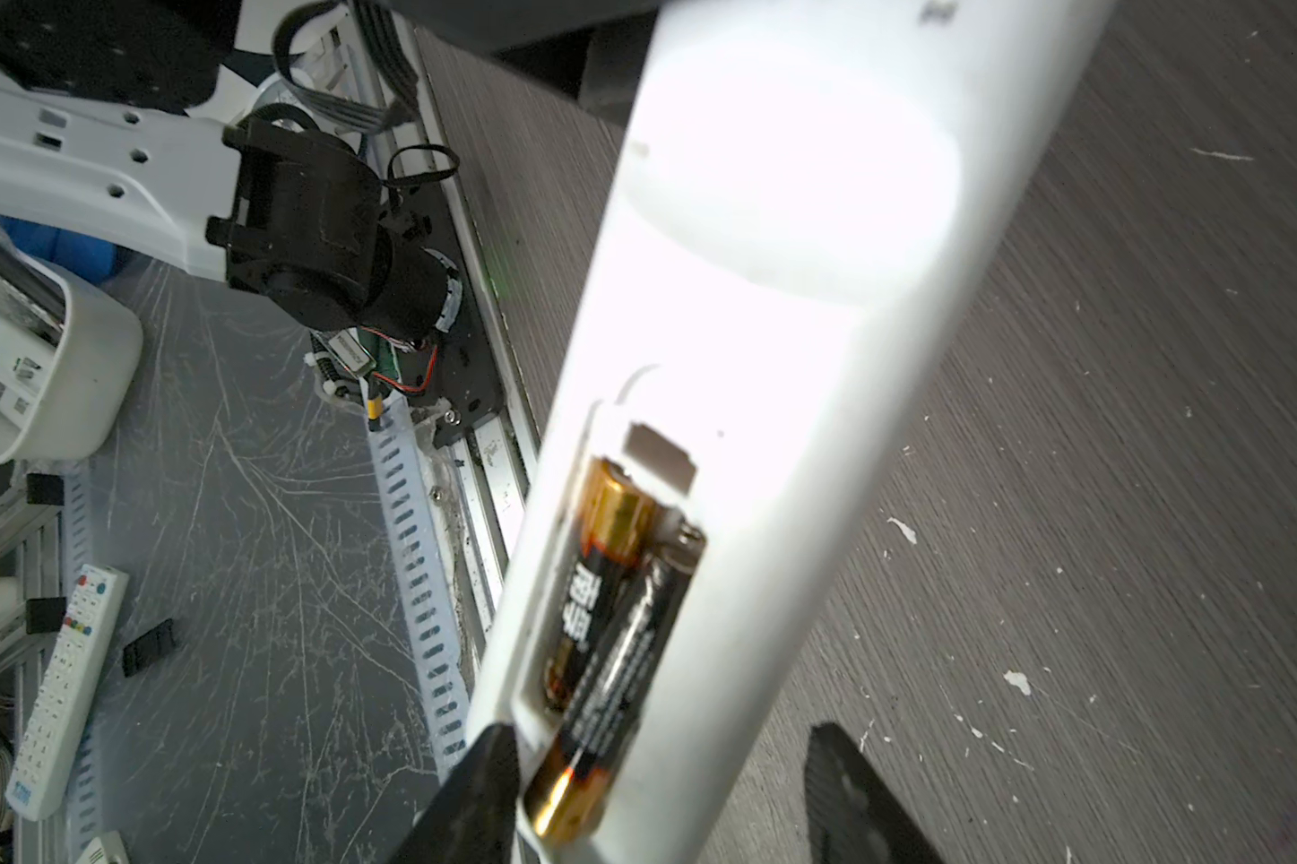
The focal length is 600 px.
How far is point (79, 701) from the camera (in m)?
0.495
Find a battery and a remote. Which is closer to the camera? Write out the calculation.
Battery: pixel (575, 774), depth ≈ 8.6 cm
Remote: pixel (97, 595), depth ≈ 51.0 cm
Compare the depths: 8.6 < 51.0
Answer: battery
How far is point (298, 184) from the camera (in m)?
0.314
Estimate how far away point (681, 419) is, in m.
0.077
